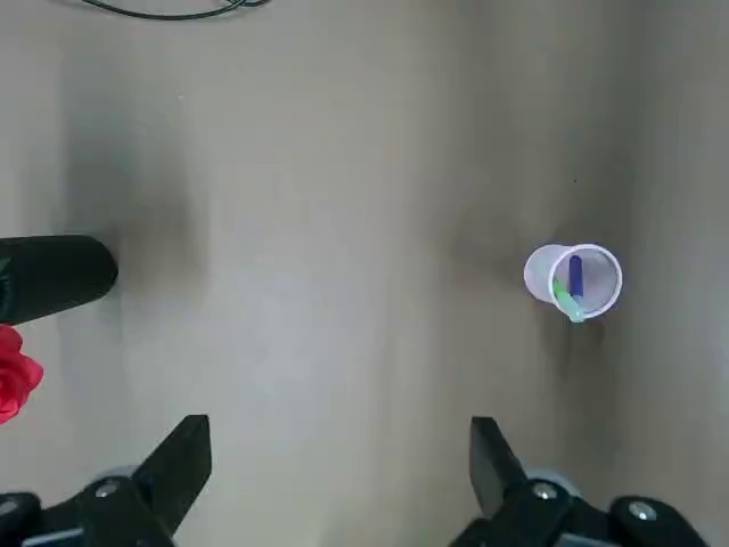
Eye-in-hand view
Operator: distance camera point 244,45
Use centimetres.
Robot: 58.7 centimeters.
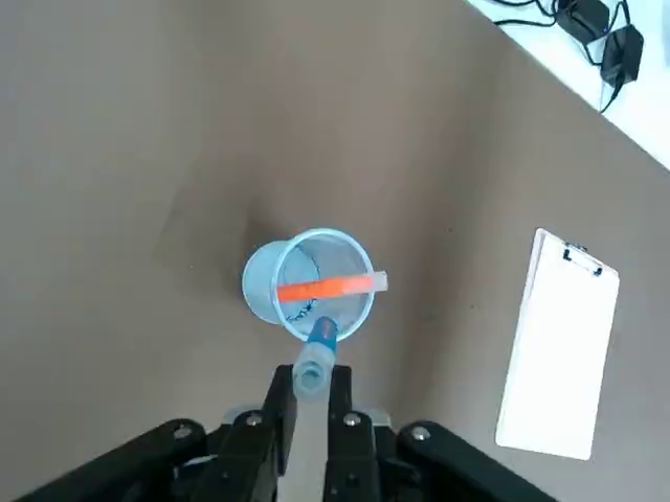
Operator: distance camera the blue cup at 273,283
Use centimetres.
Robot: 28.9 centimeters.
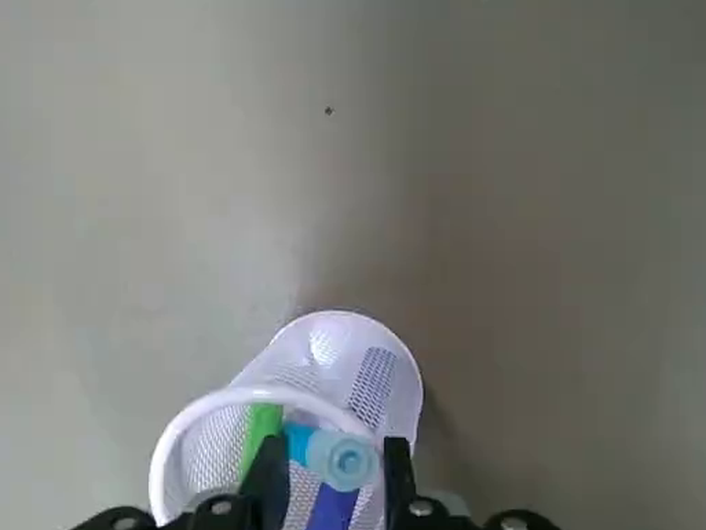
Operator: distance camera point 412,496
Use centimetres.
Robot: 11.1 centimeters.
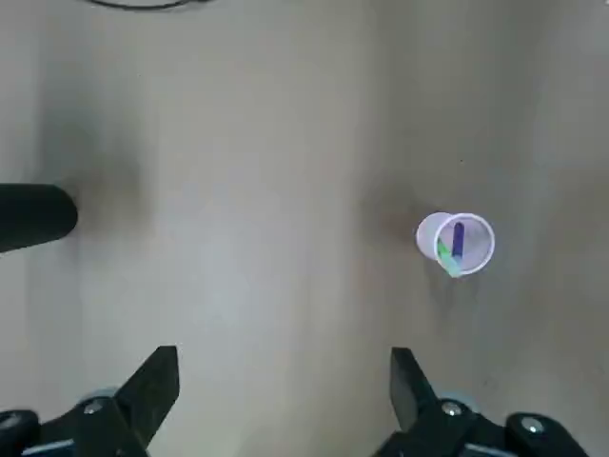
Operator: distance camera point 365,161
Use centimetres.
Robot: 61.7 centimeters.
